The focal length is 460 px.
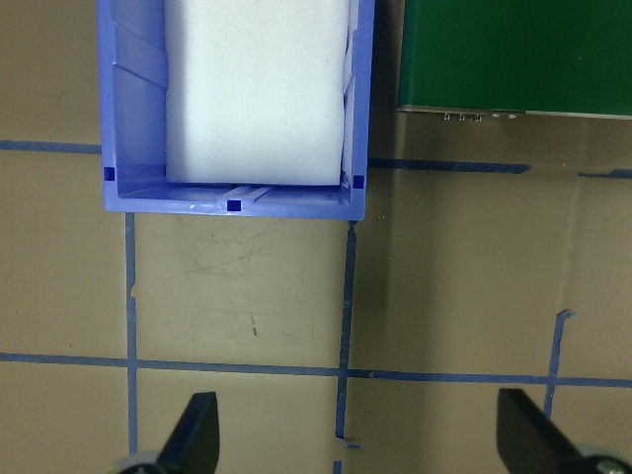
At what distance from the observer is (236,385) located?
526 mm

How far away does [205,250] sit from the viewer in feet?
1.636

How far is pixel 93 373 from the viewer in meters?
0.526

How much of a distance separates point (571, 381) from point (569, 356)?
31mm

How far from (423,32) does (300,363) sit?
36.2 centimetres

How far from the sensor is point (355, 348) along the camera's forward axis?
1.691 ft

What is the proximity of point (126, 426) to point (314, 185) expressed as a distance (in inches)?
14.29

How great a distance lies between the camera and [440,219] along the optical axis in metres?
0.489

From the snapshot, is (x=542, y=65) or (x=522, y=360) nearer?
(x=542, y=65)

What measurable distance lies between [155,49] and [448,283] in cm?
37.4

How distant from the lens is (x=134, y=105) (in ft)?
1.229

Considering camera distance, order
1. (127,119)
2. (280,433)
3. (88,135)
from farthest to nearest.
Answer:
(280,433) → (88,135) → (127,119)

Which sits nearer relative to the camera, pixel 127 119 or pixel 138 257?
pixel 127 119

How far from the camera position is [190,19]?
0.425 m

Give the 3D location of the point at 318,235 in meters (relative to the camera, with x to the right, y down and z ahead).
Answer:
(-0.002, -0.002, 0.494)

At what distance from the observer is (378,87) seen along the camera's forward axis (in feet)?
1.528

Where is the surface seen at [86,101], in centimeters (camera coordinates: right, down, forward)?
(-24.2, -14.1, 47.3)

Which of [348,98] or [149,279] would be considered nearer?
[348,98]

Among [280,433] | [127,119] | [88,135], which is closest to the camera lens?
[127,119]

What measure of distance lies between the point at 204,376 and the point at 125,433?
12.1cm

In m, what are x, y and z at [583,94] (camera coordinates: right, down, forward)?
(0.228, -0.124, 0.396)

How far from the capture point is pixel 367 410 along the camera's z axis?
52.9 cm

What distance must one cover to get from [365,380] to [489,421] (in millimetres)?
152
